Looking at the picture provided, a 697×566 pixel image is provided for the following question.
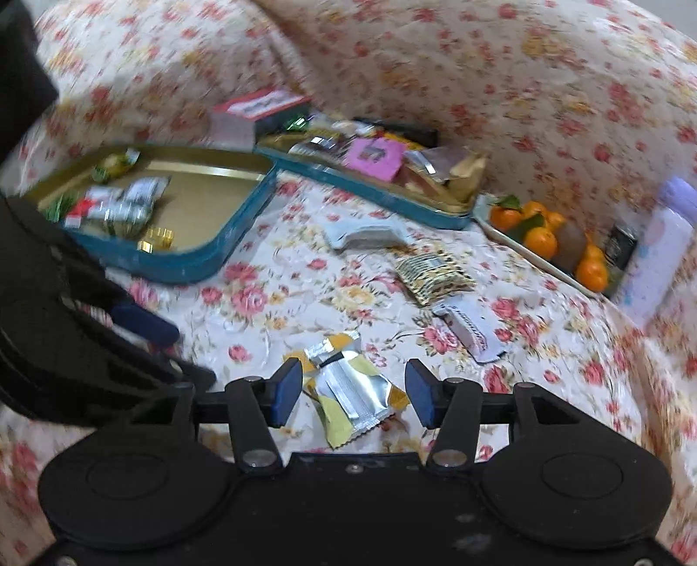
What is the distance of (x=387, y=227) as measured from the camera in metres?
0.301

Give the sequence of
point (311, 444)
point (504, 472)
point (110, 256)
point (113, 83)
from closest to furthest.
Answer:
point (504, 472) < point (311, 444) < point (110, 256) < point (113, 83)

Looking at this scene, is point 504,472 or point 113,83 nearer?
point 504,472

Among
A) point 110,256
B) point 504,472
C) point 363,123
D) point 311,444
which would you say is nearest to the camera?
point 504,472

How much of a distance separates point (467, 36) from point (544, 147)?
18.7 cm

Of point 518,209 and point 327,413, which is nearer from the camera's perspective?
point 327,413

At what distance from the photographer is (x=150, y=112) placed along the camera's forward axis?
0.368 metres

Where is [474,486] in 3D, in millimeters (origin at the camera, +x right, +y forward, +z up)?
(21, 48, -37)

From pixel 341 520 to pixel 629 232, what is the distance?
0.474 metres

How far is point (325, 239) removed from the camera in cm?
31.1

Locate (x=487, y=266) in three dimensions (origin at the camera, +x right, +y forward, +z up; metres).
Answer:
(0.138, 0.325, 0.020)

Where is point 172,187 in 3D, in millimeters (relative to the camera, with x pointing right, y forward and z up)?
(-226, 340, 120)

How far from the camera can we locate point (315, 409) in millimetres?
182

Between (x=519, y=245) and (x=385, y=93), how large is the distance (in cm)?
33.1

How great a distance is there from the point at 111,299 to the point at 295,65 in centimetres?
52.8

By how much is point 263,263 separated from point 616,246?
429mm

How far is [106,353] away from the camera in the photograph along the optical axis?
0.283 feet

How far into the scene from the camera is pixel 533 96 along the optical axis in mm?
329

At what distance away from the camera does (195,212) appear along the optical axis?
0.309m

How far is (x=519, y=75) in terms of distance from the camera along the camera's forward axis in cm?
32.1

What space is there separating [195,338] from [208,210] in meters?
0.169

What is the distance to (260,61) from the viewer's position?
46.2cm

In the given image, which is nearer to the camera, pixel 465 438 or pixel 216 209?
pixel 465 438
